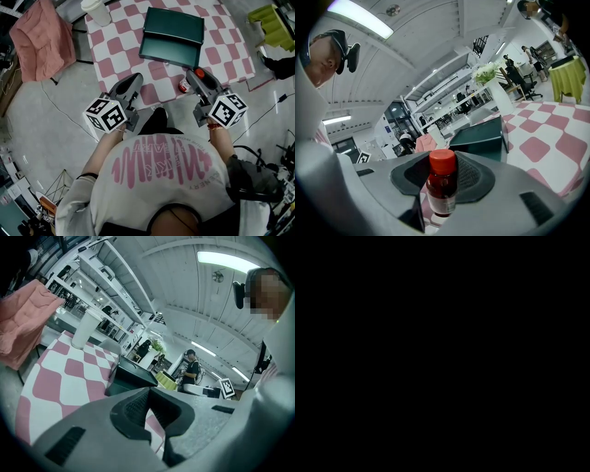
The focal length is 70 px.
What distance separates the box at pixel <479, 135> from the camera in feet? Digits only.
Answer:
0.8
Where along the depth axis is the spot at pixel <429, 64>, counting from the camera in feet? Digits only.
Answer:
6.5
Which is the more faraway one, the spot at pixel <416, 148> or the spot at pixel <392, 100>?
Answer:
spot at pixel <392, 100>
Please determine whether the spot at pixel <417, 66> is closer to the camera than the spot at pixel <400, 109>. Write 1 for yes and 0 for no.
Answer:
1
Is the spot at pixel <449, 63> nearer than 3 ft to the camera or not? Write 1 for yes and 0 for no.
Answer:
0
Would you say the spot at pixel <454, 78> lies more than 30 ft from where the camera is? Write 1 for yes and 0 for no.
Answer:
0
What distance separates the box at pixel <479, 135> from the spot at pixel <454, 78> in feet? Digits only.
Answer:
20.2
